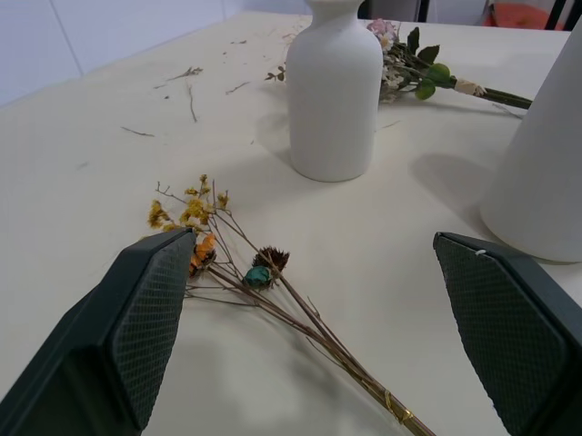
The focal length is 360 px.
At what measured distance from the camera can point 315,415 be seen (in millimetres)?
182

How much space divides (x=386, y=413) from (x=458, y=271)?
4.83 inches

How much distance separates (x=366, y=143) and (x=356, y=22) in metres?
0.09

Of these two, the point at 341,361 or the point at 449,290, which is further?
the point at 341,361

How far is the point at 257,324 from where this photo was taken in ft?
0.73

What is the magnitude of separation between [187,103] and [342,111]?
30.1 cm

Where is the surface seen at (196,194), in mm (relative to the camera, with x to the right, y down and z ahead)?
(-85, -22, 329)

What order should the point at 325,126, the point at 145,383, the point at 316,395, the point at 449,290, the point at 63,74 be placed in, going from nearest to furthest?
1. the point at 145,383
2. the point at 449,290
3. the point at 316,395
4. the point at 325,126
5. the point at 63,74

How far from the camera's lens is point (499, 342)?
0.239 ft

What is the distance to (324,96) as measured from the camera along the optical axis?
270 millimetres

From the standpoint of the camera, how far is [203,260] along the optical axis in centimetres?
23.9

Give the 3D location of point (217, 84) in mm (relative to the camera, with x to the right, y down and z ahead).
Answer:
(-111, -210, 554)

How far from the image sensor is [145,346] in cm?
6.9

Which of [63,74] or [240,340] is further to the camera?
[63,74]

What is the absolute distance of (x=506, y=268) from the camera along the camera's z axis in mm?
73

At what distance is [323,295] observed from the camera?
0.773 feet

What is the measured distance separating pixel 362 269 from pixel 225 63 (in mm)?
516

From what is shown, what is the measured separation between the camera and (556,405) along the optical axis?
0.196 ft

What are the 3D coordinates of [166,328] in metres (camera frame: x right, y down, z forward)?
(-0.028, 0.025, 0.081)

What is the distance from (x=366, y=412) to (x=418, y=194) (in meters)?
0.20

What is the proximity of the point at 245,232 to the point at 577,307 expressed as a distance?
0.24m

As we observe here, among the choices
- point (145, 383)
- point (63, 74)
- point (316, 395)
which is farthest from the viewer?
point (63, 74)
